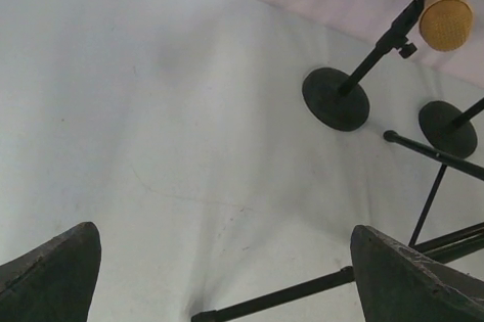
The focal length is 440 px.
tcp to the tan microphone @ x=446, y=15 along the approach axis, how far
=> The tan microphone @ x=446, y=15 is 30.3 centimetres ahead.
How much left-right adjustment before the fingers are lined up with the tan microphone @ x=446, y=15?
=> 21.1 centimetres to the right, roughly.
